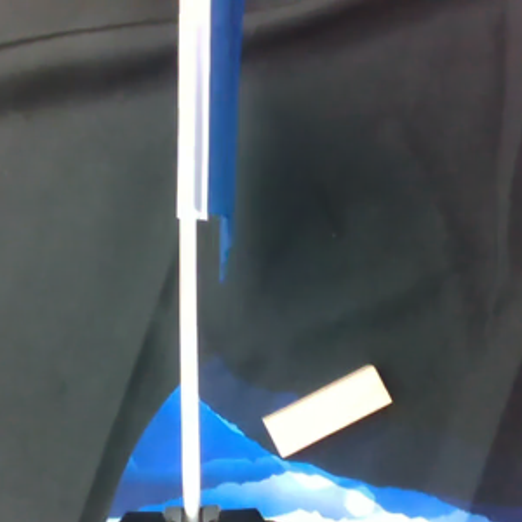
- how wide is the small wooden block at pixel (x=352, y=397), more than 50 millimeters?
- nope
- How long is the small wooden block at pixel (x=352, y=397), as best you can tell? Use millimetres.
- 74 millimeters
- distance from camera to the small wooden block at pixel (x=352, y=397)? Use millimetres.
- 471 millimeters
